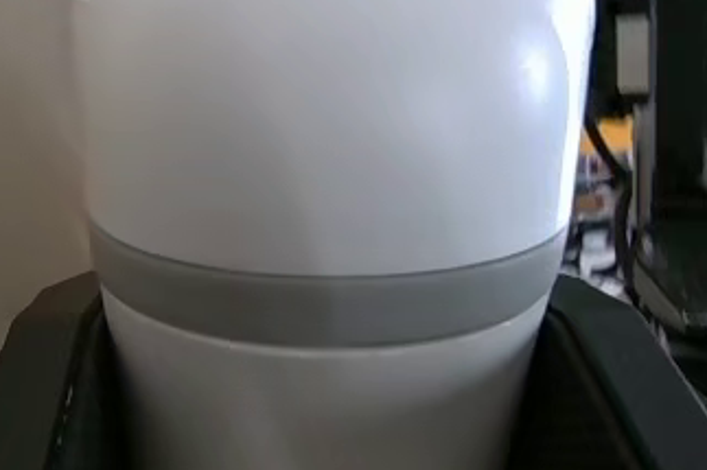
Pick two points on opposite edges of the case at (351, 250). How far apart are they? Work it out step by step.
Physical size ≈ 3.9 cm
Opposite edges: (93, 250), (561, 250)
Size in the image = 561 - 93 = 468 px
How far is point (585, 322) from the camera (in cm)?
7.5
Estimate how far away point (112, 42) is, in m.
0.067
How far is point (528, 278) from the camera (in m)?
0.069
